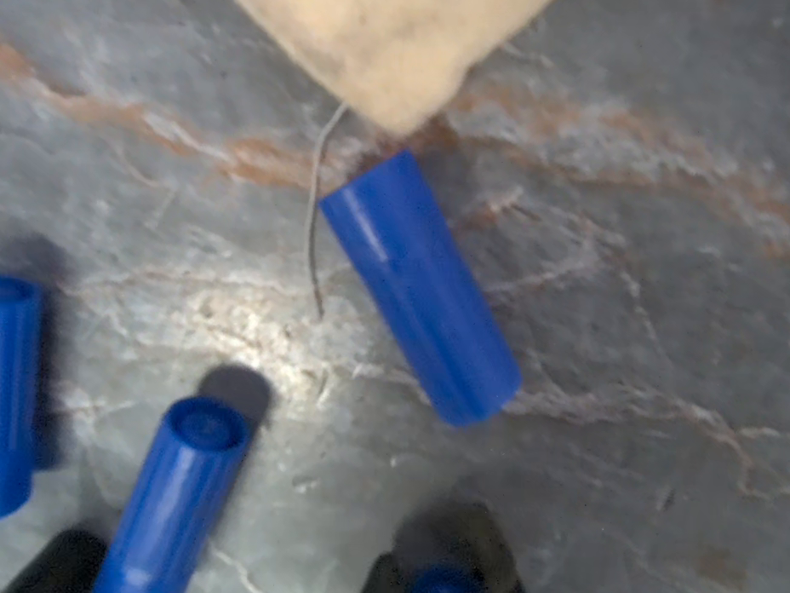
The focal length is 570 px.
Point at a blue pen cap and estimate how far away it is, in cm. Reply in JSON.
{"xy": [201, 442], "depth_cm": 8.3}
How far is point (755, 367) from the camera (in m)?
0.084
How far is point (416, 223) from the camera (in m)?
0.073
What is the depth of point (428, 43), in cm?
6.6
